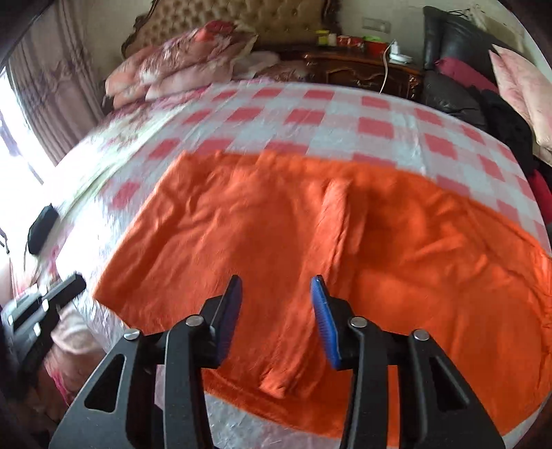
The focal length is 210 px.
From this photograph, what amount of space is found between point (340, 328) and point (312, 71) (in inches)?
44.77

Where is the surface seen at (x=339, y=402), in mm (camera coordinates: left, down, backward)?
(-41, 117, -103)

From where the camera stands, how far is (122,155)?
635 mm

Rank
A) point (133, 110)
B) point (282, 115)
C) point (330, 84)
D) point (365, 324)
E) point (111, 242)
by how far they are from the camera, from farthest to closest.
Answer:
point (133, 110) → point (330, 84) → point (282, 115) → point (111, 242) → point (365, 324)

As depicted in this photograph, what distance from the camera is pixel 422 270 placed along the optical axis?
0.464 feet

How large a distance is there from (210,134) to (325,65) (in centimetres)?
85.7

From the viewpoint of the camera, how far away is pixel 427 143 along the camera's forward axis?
0.26 meters

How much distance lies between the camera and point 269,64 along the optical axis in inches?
41.59

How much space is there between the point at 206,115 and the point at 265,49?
48.90 inches

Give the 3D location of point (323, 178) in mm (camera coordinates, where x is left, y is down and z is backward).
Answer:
(-43, -47, -198)

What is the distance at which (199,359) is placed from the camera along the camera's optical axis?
0.201 feet

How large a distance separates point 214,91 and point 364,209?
1.781 ft

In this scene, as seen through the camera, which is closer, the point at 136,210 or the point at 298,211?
the point at 298,211

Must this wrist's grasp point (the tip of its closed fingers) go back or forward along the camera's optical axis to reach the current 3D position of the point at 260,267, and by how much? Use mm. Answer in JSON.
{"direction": "forward", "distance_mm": 38}

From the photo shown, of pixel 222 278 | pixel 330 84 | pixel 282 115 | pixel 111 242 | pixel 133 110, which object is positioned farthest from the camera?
pixel 133 110

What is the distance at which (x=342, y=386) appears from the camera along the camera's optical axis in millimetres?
109

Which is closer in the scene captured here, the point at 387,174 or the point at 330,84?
the point at 387,174

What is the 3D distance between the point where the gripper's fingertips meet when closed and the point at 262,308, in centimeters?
3.3

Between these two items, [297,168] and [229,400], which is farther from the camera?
[297,168]

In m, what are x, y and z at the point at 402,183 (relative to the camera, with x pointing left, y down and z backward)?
(-0.117, -0.042, -0.173)

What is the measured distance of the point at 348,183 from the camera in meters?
0.18

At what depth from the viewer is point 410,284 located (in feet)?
0.45

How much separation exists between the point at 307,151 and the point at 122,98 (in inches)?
73.91

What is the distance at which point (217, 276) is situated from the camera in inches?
6.59

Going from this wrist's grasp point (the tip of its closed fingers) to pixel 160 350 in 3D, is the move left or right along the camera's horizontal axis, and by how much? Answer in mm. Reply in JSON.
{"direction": "left", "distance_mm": 47}

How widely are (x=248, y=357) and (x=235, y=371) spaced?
15mm

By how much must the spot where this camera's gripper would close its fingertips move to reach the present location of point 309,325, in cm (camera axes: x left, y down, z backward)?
(-2.1, 3.1, -0.7)
